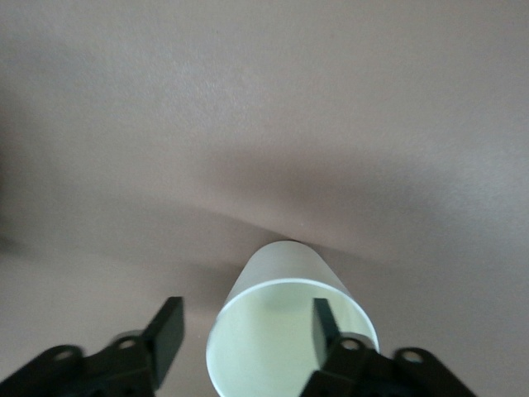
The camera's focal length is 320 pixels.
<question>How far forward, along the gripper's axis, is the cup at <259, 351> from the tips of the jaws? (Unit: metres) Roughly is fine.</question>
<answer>0.02 meters.</answer>
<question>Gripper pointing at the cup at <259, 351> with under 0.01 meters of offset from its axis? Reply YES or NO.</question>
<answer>NO.</answer>
